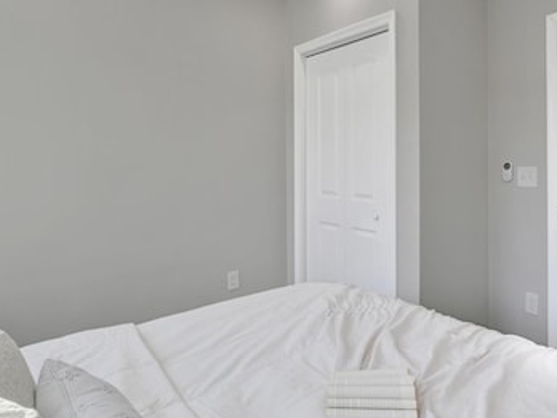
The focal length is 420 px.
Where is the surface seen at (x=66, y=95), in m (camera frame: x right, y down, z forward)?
(-1.10, -0.63, 2.48)

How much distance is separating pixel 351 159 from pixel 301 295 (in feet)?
3.66

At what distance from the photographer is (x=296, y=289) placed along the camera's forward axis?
1999 mm

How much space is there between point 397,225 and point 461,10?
134 cm

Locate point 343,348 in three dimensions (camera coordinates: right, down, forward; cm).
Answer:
(22, 44, 140)

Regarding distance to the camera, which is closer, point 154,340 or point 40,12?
point 154,340

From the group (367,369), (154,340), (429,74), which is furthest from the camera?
(429,74)

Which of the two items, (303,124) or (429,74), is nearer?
(429,74)

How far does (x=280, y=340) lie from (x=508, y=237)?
1692mm

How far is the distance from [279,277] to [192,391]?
200 centimetres

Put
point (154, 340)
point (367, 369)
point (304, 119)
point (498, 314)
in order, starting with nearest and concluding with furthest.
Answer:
point (367, 369), point (154, 340), point (498, 314), point (304, 119)

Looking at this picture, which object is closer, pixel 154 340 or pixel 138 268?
pixel 154 340

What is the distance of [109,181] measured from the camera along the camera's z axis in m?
2.65

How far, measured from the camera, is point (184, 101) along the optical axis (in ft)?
9.24

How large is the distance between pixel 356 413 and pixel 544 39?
7.38 ft

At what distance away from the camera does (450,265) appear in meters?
2.35

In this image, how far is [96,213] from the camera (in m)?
2.63

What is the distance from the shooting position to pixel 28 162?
2434 mm

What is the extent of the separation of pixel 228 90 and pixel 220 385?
2.12 meters

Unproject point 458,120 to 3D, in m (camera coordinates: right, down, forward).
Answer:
(1.07, -0.52, 2.31)

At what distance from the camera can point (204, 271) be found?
2974 millimetres

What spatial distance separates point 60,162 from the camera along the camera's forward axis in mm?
2506

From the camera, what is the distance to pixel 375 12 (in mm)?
2333
